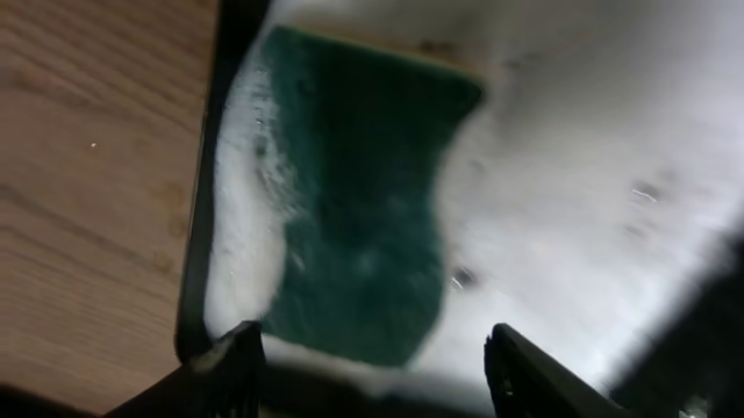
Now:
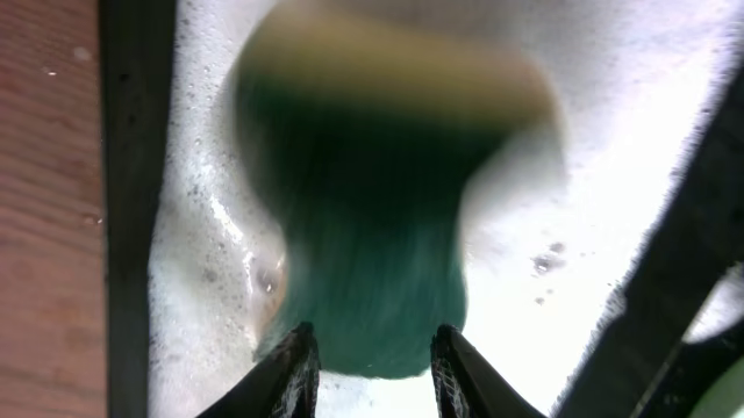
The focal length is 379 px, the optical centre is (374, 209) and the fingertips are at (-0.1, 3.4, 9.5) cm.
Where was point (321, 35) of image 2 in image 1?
out of view
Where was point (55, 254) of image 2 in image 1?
[169, 135]
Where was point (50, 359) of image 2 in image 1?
[153, 242]
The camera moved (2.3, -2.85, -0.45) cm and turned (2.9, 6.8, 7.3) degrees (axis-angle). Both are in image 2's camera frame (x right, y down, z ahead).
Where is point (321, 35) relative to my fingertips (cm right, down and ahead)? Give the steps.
Match in image 1: out of view, so can't triangulate
Depth ~ 11.9 cm
Right of the camera = (x - centre x) * depth / focal length = (321 - 374) * 11.9 / 379 = -1.7 cm
Down from the camera = (y - centre y) * depth / focal length = (35 - 209) * 11.9 / 379 = -5.5 cm
From the fingertips = (right, down, depth) - fingertips = (-1.7, -5.5, 11.9) - (-0.1, 3.4, 9.5) = (-1.6, -8.9, 2.4) cm
Between the fingers? no
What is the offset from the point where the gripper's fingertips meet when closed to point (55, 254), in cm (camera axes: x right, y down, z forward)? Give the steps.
Match in image 1: (169, 135)
Lens distortion: small
With the camera's turn undone = (169, 135) rotated by (-2.9, -6.8, -7.3) degrees = (101, 181)
Disparity in y = 181 - 254 = -73 px
Pixels from centre = 181 - 209 = -28 px
Depth = (focal length * move down - pixels from centre * move ahead) / disparity = (379 * (-2.85) - (-28) * (-0.45)) / (-73) = (-1080.15 - 12.6) / (-73) = -1092.75 / (-73) = 15.0 cm
Right of the camera ~ -12.9 cm
Down from the camera ~ 1.8 cm
From the fingertips = (right, down, depth) - fingertips = (-12.9, 1.8, 15.0) - (-0.1, 3.4, 9.5) = (-12.8, -1.6, 5.5) cm
Between the fingers? no
